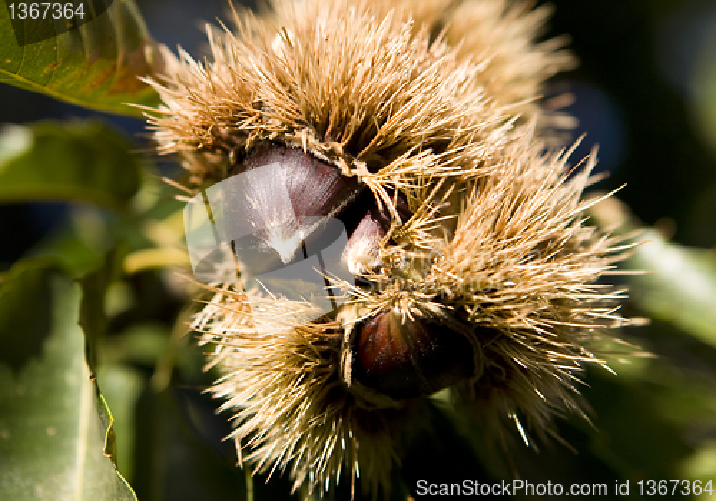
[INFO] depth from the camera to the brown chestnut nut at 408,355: 15.5 cm
